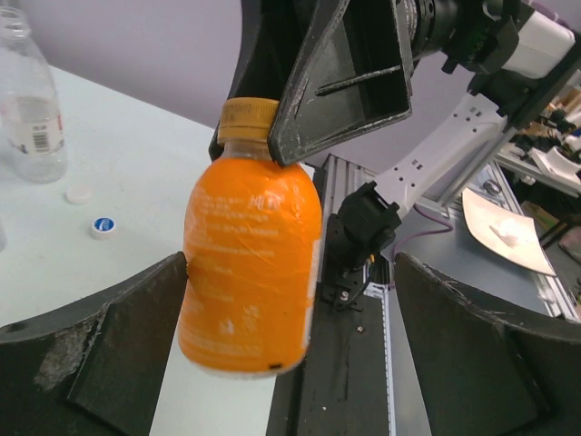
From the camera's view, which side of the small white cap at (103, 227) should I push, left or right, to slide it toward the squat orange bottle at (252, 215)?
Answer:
left
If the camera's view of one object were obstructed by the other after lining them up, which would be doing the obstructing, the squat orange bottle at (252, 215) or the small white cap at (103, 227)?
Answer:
the squat orange bottle
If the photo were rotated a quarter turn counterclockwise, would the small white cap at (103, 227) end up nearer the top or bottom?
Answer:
bottom
